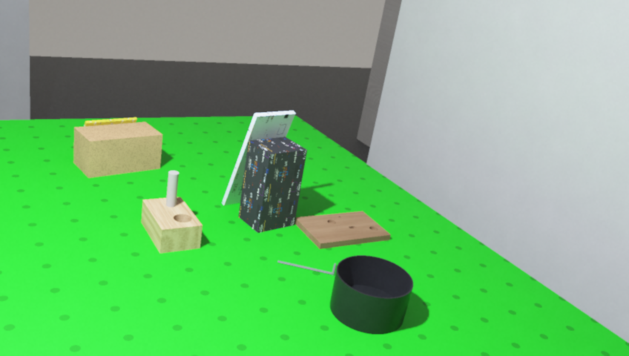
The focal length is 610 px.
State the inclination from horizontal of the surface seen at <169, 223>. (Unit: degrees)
~1°.

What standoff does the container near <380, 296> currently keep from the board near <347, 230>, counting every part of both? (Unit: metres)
~0.111 meters.

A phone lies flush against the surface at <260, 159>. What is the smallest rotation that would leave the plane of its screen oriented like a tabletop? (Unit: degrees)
~90°.

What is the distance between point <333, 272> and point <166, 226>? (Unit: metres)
~0.247 meters.

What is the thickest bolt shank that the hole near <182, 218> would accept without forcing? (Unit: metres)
~0.027 meters.

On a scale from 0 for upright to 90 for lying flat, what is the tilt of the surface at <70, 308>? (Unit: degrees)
~90°.

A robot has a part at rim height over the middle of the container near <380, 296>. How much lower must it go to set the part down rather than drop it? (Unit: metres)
~0.047 meters.

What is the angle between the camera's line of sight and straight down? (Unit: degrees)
~68°.

